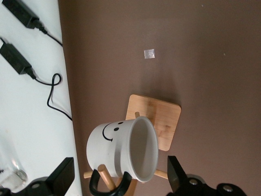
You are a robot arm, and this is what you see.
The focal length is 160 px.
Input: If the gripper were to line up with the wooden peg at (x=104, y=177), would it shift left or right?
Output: left
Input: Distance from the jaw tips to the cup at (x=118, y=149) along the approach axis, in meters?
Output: 0.039 meters
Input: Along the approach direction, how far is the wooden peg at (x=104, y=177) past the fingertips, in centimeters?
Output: 1.6 centimeters
